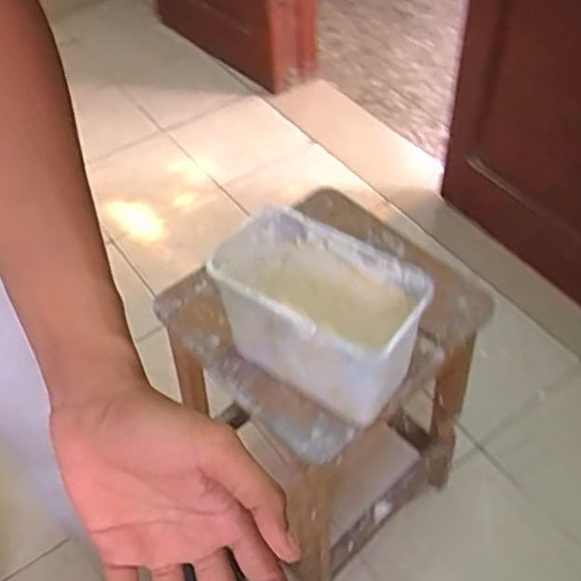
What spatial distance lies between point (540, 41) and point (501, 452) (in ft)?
2.472

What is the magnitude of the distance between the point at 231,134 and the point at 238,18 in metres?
0.342

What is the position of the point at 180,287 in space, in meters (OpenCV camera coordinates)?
(-0.133, -0.003, 0.815)

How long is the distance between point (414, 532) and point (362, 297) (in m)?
0.634

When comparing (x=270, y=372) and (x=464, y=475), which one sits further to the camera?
(x=464, y=475)

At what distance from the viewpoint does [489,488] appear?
1.179m

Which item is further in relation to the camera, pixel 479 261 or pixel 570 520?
pixel 479 261

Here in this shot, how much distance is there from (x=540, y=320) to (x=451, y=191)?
0.390 meters

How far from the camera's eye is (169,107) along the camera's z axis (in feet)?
6.434

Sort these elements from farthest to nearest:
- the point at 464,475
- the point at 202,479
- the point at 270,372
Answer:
the point at 464,475 > the point at 270,372 > the point at 202,479

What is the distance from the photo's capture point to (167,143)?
5.996ft

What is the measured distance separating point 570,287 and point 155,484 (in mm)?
1309

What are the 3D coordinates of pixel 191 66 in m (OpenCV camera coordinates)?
(-0.317, -0.725, 2.181)

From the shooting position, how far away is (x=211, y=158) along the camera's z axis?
1.788 m

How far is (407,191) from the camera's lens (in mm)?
1673

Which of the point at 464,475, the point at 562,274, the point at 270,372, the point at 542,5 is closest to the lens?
the point at 270,372

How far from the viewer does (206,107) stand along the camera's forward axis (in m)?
1.969

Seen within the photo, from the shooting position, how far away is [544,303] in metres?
1.485

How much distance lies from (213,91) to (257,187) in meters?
0.464

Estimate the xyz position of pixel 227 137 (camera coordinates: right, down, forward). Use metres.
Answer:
(-0.175, -0.428, 1.872)

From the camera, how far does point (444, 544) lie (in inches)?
44.40

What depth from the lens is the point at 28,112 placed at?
13.74 inches

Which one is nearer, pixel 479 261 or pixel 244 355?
pixel 244 355
